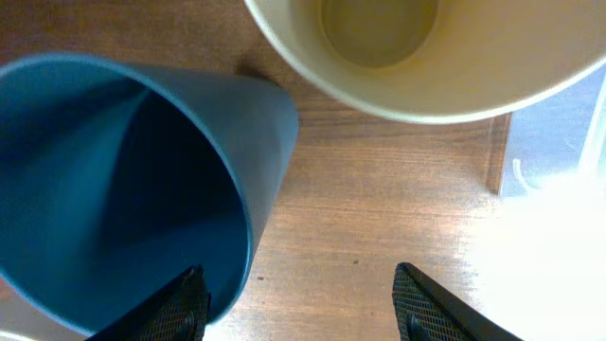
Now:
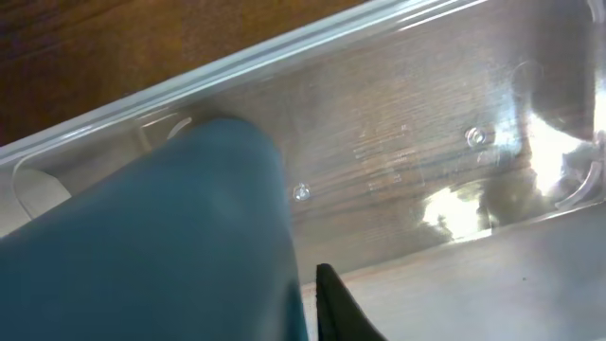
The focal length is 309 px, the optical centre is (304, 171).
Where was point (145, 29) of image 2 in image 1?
out of view
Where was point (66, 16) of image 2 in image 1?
out of view
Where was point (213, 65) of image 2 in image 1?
out of view
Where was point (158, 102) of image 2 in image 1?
out of view
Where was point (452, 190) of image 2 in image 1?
out of view
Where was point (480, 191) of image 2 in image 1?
out of view
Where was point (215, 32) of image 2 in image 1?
out of view
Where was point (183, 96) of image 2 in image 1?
out of view
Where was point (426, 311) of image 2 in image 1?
out of view
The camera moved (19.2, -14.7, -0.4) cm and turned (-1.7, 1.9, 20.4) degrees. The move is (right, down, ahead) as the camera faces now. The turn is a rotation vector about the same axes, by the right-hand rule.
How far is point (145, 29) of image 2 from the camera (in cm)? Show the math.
Same point in image 1: out of view, so can't triangulate
Estimated depth ≈ 17.3 cm
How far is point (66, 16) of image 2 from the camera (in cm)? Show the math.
Same point in image 1: out of view, so can't triangulate
Estimated depth ≈ 17.0 cm
